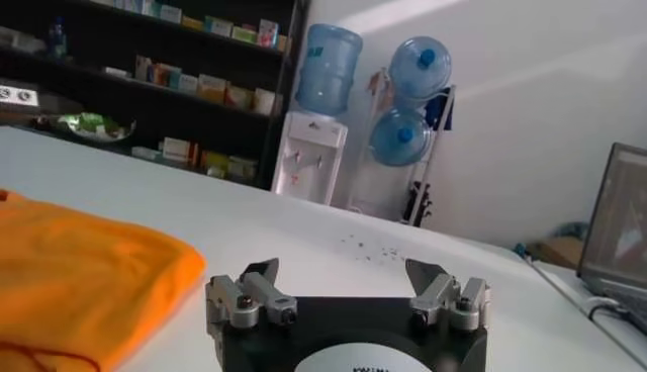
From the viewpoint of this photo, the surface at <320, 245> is 51.0 cm away.
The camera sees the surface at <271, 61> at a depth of 181.5 cm.
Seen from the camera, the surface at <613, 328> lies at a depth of 48.0 cm.
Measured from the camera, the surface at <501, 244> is 205.9 cm away.
